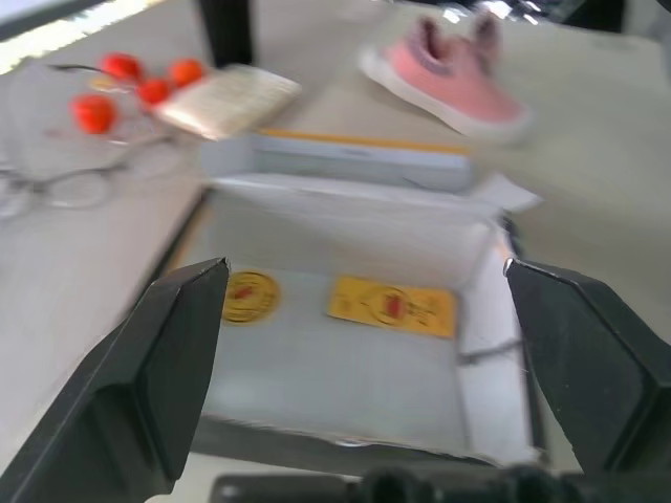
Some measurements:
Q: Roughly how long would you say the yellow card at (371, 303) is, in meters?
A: 0.075 meters
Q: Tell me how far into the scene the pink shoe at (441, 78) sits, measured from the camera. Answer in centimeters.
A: 38.7 centimeters
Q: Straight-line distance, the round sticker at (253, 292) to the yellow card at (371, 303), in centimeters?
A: 7.2 centimeters
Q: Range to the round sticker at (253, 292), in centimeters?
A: 25.1 centimeters
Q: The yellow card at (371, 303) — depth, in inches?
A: 9.9 inches
